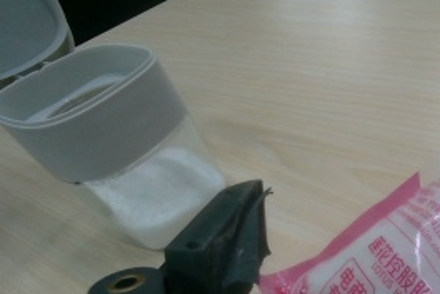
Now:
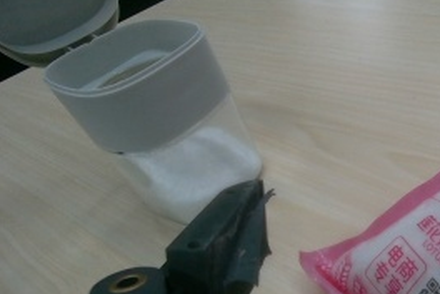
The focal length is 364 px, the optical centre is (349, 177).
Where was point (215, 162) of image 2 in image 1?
[175, 186]
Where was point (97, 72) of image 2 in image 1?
[49, 99]
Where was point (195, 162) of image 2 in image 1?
[154, 187]
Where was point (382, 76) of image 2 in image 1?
[349, 90]
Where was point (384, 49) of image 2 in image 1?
[351, 63]
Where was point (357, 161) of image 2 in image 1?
[321, 178]
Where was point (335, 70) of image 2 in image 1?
[303, 86]
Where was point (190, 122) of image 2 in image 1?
[145, 148]
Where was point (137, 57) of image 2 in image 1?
[92, 82]
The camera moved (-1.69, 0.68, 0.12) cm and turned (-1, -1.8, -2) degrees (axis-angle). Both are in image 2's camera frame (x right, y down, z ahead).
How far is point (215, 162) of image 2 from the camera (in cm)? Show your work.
Match in image 1: (175, 186)
Lens distortion: small
Corrected for the turn = (175, 186) rotated by (1, 1.8, 2) degrees = (189, 174)
Disparity in x = 189 - 215 = -26 px
Pixels from centre = 189 - 349 = -160 px
Depth = (focal length · move right - pixels from centre · move ahead) / disparity = (364 · (-1.69) - (-160) · 0.12) / (-26) = (-615.16 - (-19.2)) / (-26) = -595.96 / (-26) = 22.9 cm
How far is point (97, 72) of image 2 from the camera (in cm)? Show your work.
Match in image 1: (49, 99)
Lens distortion: small
Corrected for the turn = (49, 99) rotated by (1, 1.8, 2) degrees = (69, 84)
Disparity in x = 69 - 97 = -28 px
Pixels from centre = 69 - 349 = -280 px
Depth = (focal length · move right - pixels from centre · move ahead) / disparity = (364 · (-1.69) - (-280) · 0.12) / (-28) = (-615.16 - (-33.6)) / (-28) = -581.56 / (-28) = 20.8 cm
